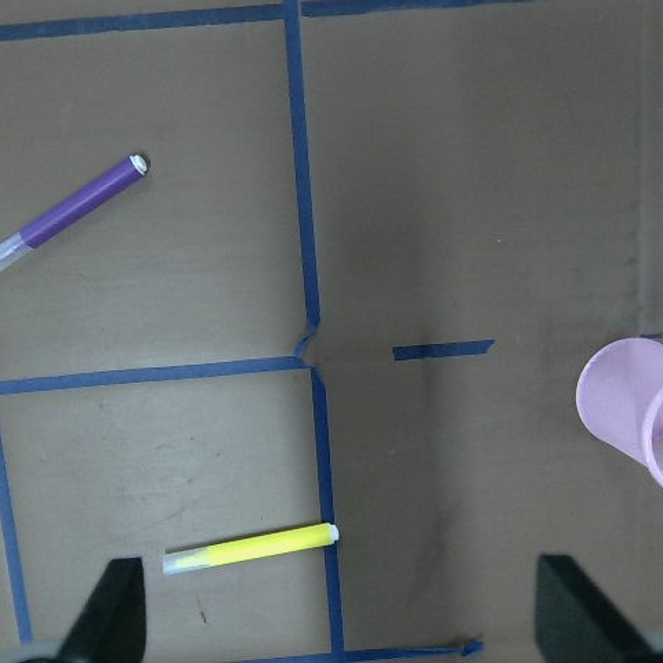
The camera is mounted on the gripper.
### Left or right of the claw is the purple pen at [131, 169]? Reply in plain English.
To line up with the purple pen at [131, 169], the gripper must shift left.

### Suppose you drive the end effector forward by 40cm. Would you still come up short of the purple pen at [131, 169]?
no

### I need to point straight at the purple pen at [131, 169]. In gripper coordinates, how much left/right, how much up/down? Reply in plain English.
Aligning the claw with the purple pen at [131, 169] in the gripper frame takes 12.1cm to the left and 13.9cm up.

